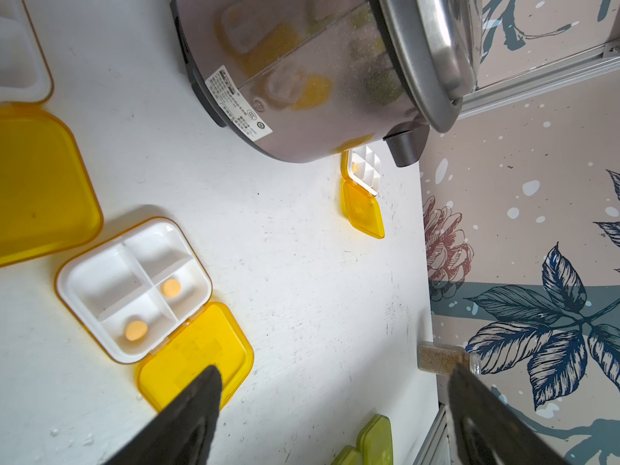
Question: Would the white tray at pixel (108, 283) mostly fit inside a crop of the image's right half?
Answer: no

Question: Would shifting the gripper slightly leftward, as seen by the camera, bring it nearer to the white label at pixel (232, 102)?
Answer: yes

